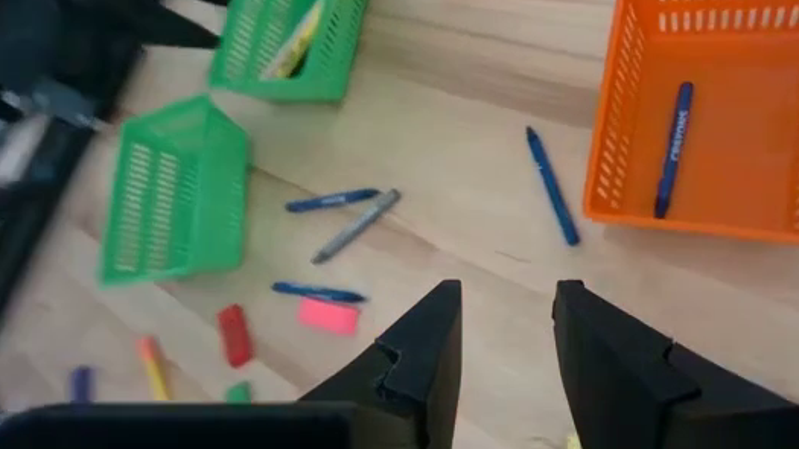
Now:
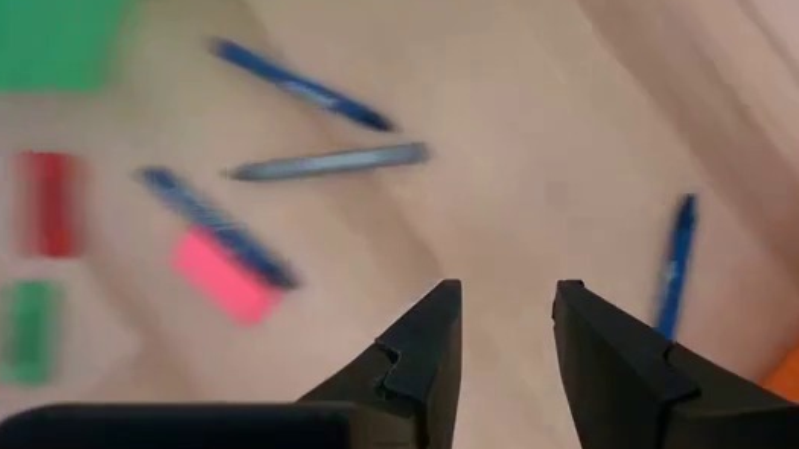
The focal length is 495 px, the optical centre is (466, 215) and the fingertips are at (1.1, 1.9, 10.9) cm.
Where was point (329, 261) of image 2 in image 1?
[378, 276]
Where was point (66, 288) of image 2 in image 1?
[251, 381]
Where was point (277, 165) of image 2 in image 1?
[333, 242]
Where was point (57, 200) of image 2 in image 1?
[236, 328]
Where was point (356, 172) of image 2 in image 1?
[372, 223]
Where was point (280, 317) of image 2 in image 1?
[362, 321]
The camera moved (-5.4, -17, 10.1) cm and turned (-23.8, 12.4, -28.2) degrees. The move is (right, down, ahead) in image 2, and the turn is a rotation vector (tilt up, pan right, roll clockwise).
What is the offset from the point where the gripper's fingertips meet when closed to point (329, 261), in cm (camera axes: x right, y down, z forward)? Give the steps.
Match in image 1: (378, 276)
Lens distortion: small
With the camera's turn undone = (378, 276) rotated by (23.8, -12.4, 28.2) degrees = (289, -15)
Shift in y = -15 - 261 = -276 px
Pixels from centre = -15 - 215 = -230 px
Depth = (focal length · move down - pixels from centre · move ahead) / shift = (495 · (-17) - (-230) · 10.1) / (-276) = (-8415 - (-2323)) / (-276) = -6092 / (-276) = 22.1 cm
Right of the camera = (x - centre x) · depth / focal length = (329 - 466) · 22.1 / 495 = -6.1 cm
Down from the camera = (y - centre y) · depth / focal length = (261 - 215) · 22.1 / 495 = 2.1 cm
Offset = (right, down, depth) - fingertips = (-6.1, 2.1, 22.1) - (1.1, 1.9, 10.9) = (-7.2, 0.2, 11.2) cm
Between the fingers? no
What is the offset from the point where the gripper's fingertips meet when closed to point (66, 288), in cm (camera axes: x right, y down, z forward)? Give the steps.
Match in image 1: (251, 381)
Lens distortion: small
With the camera's turn undone = (251, 381) rotated by (23.8, -12.4, 28.2) degrees = (103, 20)
Shift in y = 20 - 288 = -268 px
Pixels from centre = 20 - 215 = -195 px
Depth = (focal length · move down - pixels from centre · move ahead) / shift = (495 · (-17) - (-195) · 10.1) / (-268) = (-8415 - (-1969.5)) / (-268) = -6445.5 / (-268) = 24.1 cm
Right of the camera ≈ -19.8 cm
Down from the camera ≈ 3.6 cm
Offset = (right, down, depth) - fingertips = (-19.8, 3.6, 24.1) - (1.1, 1.9, 10.9) = (-20.9, 1.7, 13.2) cm
Between the fingers? no
